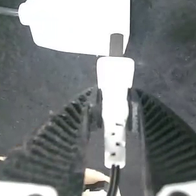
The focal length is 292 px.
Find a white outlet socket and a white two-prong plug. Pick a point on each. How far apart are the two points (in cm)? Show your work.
White outlet socket: at (77, 19), depth ≈ 13.0 cm
White two-prong plug: at (116, 81), depth ≈ 12.5 cm
Gap across the image ≈ 3.2 cm
Depth gap = 13.0 - 12.5 = 0.5 cm
Total distance = √(gap across the image² + depth gap²) = √(3.2² + 0.5²) = 3.2 cm
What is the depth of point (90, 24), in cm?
13.0
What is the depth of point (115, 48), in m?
0.126
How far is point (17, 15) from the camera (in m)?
0.165
